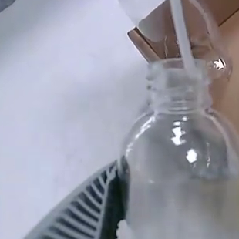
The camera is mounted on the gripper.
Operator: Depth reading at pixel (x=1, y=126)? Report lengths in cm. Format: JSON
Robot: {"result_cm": 31.8}
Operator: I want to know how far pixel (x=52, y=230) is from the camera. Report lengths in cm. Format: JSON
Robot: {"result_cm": 9.3}
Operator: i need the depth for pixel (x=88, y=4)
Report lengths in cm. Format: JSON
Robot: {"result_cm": 34.8}
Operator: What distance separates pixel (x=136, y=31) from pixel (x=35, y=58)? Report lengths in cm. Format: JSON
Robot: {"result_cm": 15.9}
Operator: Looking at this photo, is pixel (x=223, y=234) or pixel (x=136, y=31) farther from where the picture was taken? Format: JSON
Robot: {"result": "pixel (x=136, y=31)"}
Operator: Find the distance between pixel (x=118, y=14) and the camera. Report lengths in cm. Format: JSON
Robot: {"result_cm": 32.1}
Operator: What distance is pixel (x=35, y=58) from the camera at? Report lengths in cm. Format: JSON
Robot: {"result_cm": 34.4}
